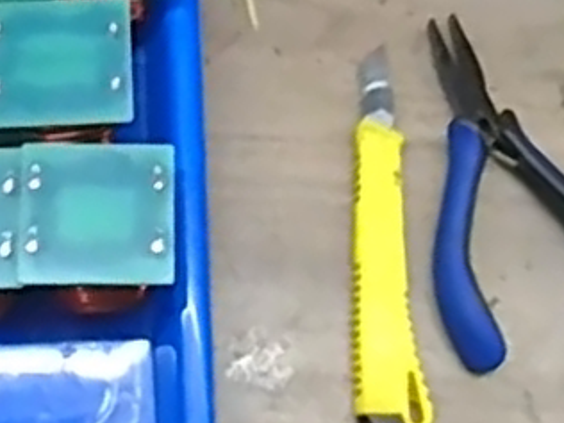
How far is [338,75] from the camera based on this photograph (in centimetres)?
40.4

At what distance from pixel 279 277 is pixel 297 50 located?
0.09 metres

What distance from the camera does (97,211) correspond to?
0.33 meters

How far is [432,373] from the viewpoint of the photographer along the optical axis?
1.214ft

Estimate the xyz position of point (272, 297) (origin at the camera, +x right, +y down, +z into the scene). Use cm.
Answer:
(-0.3, 3.0, 37.5)

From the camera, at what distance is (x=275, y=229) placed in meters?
0.38

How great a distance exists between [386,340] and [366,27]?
0.398 feet

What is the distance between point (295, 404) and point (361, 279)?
1.89 inches

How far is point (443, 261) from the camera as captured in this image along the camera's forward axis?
376mm

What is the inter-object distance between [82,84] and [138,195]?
42mm

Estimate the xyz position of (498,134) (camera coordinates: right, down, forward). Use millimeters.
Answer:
(76, -27, 389)

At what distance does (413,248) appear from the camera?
1.252 feet

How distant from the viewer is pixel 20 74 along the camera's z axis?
0.34m

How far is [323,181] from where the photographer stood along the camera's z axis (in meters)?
0.39

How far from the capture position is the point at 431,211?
0.39 metres

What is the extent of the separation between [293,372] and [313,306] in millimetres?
24

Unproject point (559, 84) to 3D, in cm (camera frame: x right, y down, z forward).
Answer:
(10.2, -4.7, 40.8)

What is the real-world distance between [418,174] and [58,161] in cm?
13.0
